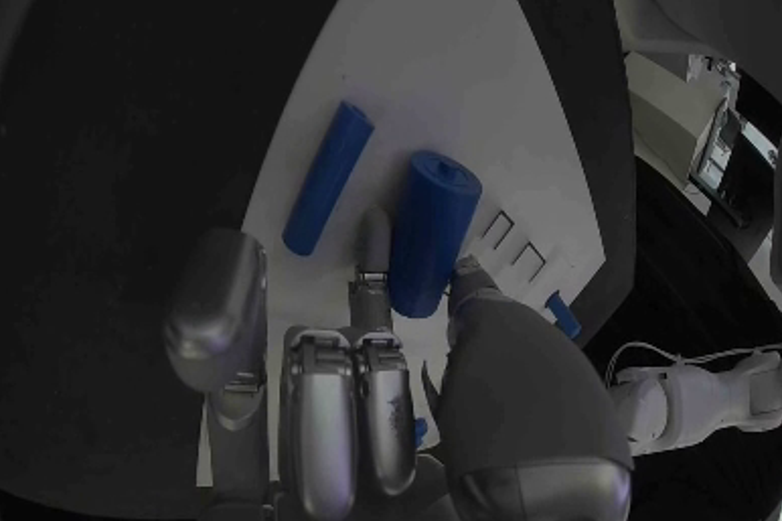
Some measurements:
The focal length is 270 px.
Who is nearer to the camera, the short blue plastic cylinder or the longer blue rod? the longer blue rod
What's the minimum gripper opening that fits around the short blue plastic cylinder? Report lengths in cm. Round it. about 3 cm
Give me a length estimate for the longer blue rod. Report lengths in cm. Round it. about 5 cm
